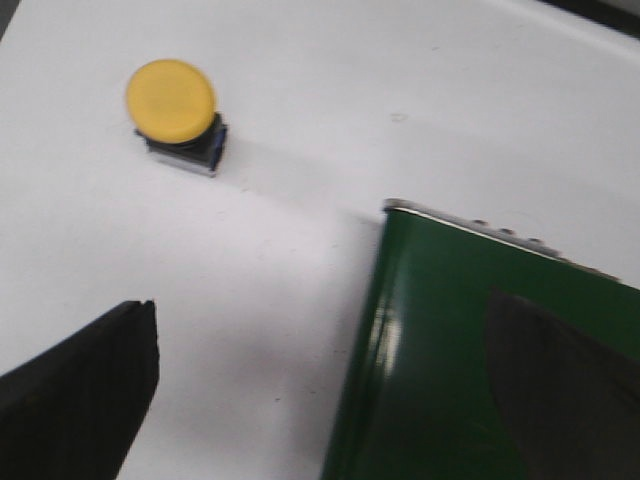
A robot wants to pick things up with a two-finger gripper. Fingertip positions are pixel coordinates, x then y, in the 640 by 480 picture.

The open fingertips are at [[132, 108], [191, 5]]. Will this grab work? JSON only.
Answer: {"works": false, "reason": "finger_hits_object"}

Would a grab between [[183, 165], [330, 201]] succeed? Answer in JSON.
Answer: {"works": false, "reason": "finger_hits_object"}

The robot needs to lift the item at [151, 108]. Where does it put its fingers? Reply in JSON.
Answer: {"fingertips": [[120, 144], [237, 103]]}

